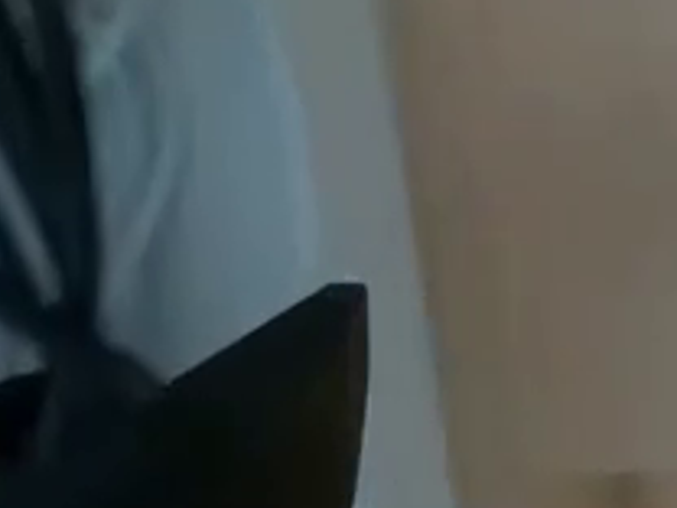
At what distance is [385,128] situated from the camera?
20.1 centimetres

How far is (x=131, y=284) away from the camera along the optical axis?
222mm

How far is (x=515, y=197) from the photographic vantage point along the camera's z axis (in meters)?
0.200

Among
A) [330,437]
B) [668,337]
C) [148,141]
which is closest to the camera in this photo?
[330,437]

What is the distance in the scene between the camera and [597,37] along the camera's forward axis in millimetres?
189

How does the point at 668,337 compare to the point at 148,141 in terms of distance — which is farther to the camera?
the point at 148,141

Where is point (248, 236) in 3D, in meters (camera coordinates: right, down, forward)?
(-0.017, -0.004, 0.217)

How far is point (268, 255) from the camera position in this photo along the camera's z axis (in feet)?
0.710

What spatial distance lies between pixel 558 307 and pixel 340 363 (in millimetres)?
115

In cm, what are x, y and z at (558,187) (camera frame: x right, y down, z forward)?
(4.2, -1.3, 19.7)

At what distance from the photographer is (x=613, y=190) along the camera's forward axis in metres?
0.193

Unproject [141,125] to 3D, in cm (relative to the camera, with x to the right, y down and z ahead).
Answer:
(-3.8, -2.6, 21.6)

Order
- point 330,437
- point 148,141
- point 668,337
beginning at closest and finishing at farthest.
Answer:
point 330,437 → point 668,337 → point 148,141

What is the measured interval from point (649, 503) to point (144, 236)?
11.2cm

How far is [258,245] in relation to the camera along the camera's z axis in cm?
21.7

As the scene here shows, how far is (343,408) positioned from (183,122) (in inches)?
5.16

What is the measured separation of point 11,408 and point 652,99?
12.4cm

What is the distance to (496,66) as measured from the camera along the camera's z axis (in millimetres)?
197

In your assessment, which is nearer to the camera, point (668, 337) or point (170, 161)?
point (668, 337)

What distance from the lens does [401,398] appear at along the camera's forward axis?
7.84 inches

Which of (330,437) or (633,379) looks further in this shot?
(633,379)

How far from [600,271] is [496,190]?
2.5cm

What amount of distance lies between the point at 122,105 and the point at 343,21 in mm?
52
